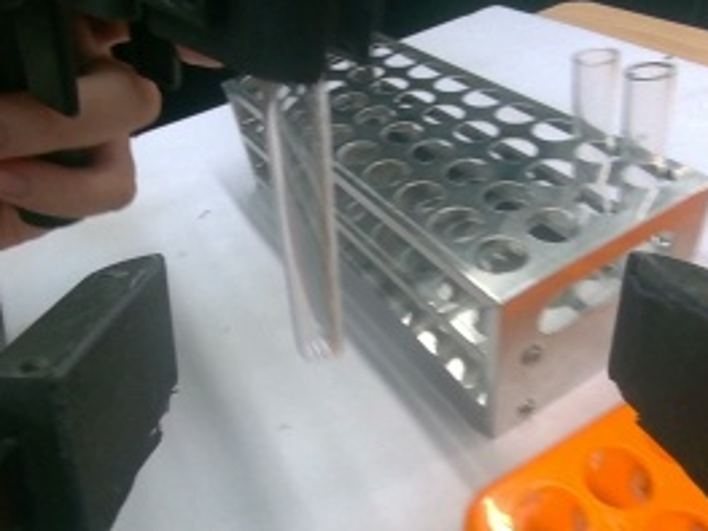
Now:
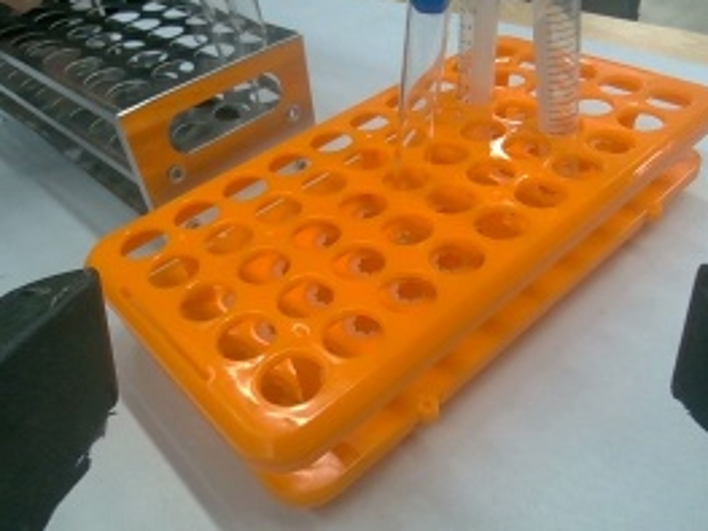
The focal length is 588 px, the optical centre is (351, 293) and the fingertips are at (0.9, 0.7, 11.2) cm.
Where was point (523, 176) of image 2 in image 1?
out of view
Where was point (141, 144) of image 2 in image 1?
[511, 328]
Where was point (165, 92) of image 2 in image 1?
[557, 267]
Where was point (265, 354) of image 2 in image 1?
out of view
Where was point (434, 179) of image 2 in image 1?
out of view
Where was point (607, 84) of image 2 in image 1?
out of view
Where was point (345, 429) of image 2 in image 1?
out of view
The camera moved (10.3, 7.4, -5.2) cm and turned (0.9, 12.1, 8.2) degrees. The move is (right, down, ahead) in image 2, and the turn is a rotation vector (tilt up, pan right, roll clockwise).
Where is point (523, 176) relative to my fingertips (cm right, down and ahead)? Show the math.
In image 1: out of view, so can't triangulate
Depth ~ 21.6 cm
Right of the camera = (x - centre x) * depth / focal length = (523 - 351) * 21.6 / 588 = 6.3 cm
Down from the camera = (y - centre y) * depth / focal length = (176 - 293) * 21.6 / 588 = -4.3 cm
Offset = (right, down, depth) - fingertips = (6.3, -4.3, 21.6) - (0.9, 0.7, 11.2) = (5.4, -5.0, 10.4) cm
Would the fingertips close on that exact spot? no
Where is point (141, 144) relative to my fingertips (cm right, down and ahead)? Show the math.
In image 1: (511, 328)
Lens distortion: small
Without the rotation = (511, 328) rotated by (-0.9, -12.1, -8.2) degrees = (387, 322)
Shift in x = 387 - 141 = 246 px
Pixels from centre = 387 - 351 = 36 px
Depth = (focal length * move right - pixels from centre * move ahead) / shift = (588 * 10.3 - 36 * (-5.2)) / 246 = (6056.4 - (-187.2)) / 246 = 6243.6 / 246 = 25.4 cm
Right of the camera = (x - centre x) * depth / focal length = (141 - 351) * 25.4 / 588 = -9.1 cm
Down from the camera = (y - centre y) * depth / focal length = (144 - 293) * 25.4 / 588 = -6.4 cm
Offset = (right, down, depth) - fingertips = (-9.1, -6.4, 25.4) - (0.9, 0.7, 11.2) = (-10.0, -7.1, 14.2) cm
Would the fingertips close on that exact spot? no
